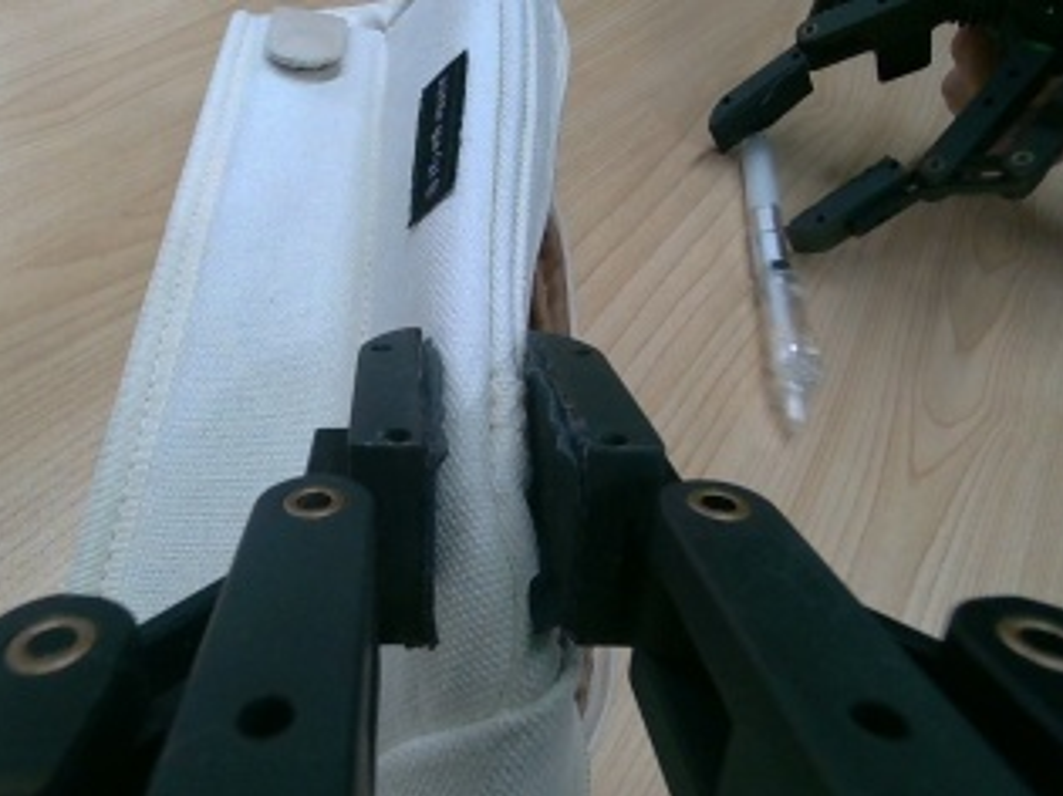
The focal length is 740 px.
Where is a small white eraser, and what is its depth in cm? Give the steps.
Location: (305, 42)
Edges: (268, 38), (345, 38)
Span in the image = 345 - 268 = 77 px
Physical span ≈ 2.5 cm
Depth = focal length * physical span / span in the image = 740 * 2.5 / 77 = 24.0 cm
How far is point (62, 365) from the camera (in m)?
0.186
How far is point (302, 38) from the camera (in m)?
0.233
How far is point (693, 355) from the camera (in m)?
0.237
